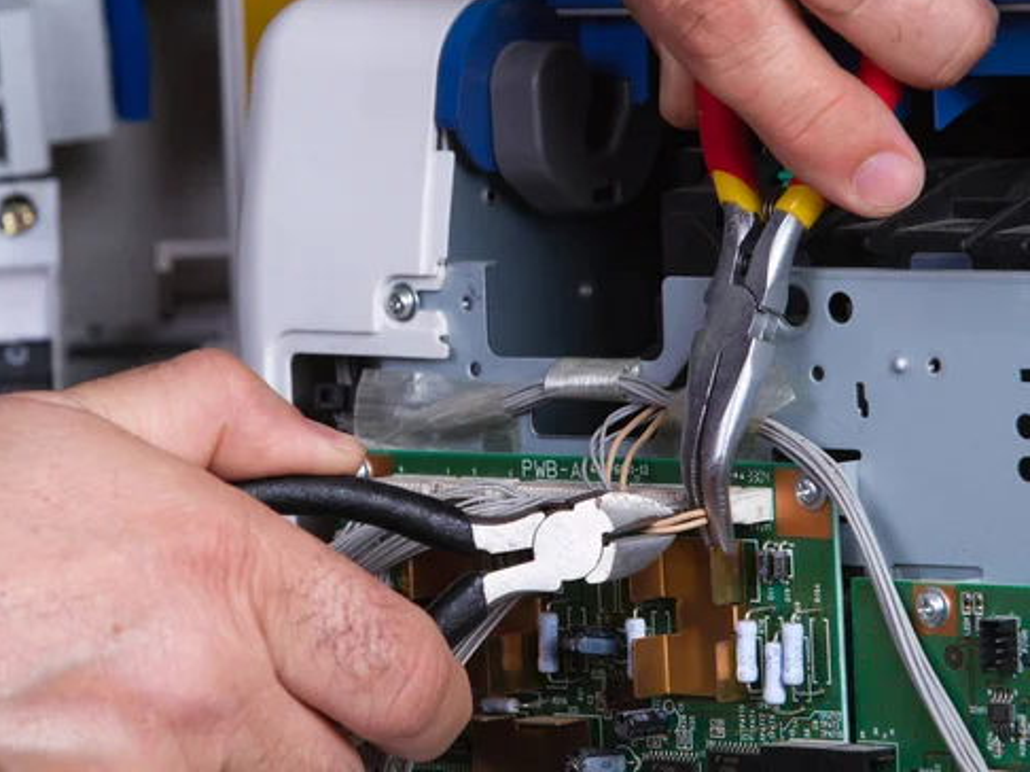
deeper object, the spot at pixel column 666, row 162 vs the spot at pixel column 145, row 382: The spot at pixel column 666, row 162
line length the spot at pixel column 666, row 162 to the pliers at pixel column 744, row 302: 135 mm
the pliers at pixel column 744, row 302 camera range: 593 mm
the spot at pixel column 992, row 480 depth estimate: 590 mm
